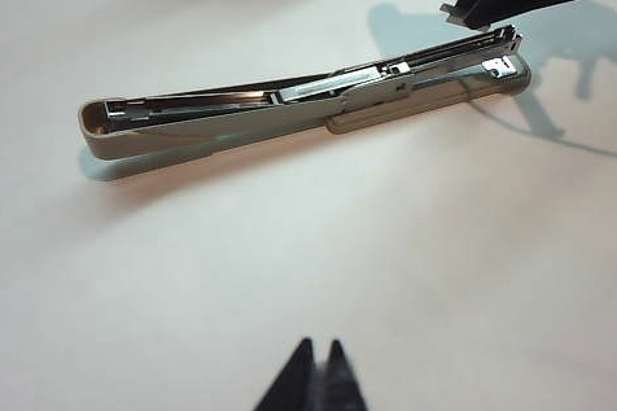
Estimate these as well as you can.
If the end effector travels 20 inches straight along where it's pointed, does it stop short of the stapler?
No.
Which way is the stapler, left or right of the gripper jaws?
Left.
